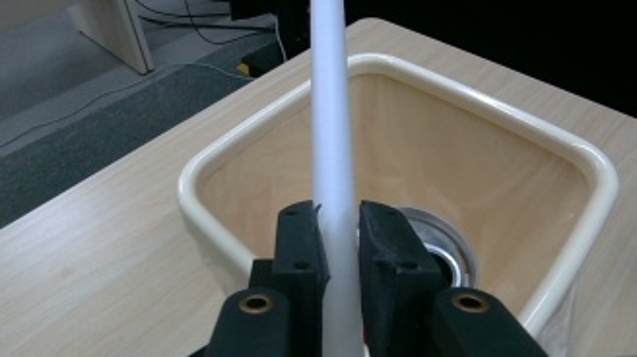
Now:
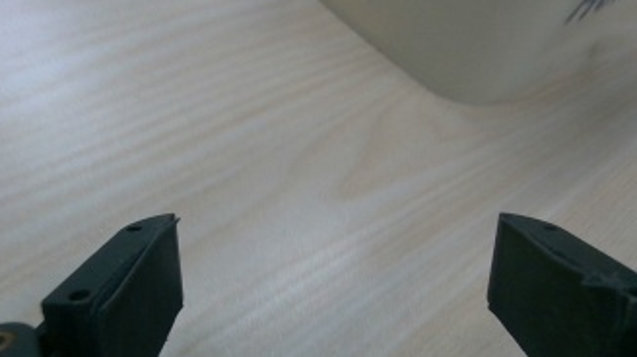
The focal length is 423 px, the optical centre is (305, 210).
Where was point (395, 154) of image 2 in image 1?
out of view
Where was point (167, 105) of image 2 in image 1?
out of view
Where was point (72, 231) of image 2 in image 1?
out of view
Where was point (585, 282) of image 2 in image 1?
on the gripper
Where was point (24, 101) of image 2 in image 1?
out of view
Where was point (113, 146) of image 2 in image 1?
out of view
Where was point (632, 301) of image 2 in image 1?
on the gripper
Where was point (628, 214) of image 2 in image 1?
out of view
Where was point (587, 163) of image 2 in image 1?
out of view
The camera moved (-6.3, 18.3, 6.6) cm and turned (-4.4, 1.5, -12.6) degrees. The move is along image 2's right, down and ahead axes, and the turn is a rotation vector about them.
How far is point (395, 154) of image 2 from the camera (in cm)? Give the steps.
Match in image 1: out of view, so can't triangulate
Depth ≈ 17.3 cm
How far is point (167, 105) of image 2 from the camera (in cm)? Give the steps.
Match in image 1: out of view, so can't triangulate
Depth ≈ 17.0 cm
